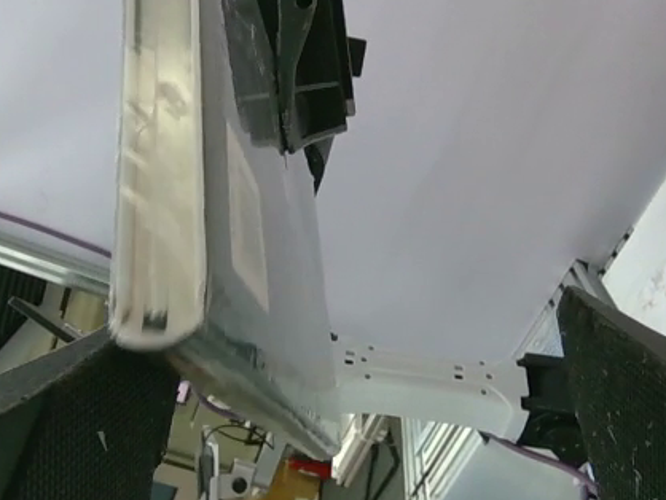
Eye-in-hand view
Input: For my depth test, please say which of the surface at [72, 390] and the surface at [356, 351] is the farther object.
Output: The surface at [356, 351]
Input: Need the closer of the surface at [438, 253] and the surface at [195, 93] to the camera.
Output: The surface at [195, 93]
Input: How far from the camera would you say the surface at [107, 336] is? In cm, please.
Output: 11.4 cm
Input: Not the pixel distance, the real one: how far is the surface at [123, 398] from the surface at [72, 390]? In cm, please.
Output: 1.8 cm
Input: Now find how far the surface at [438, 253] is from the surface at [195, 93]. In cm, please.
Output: 80.2 cm
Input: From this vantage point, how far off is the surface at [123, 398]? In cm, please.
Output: 11.3 cm
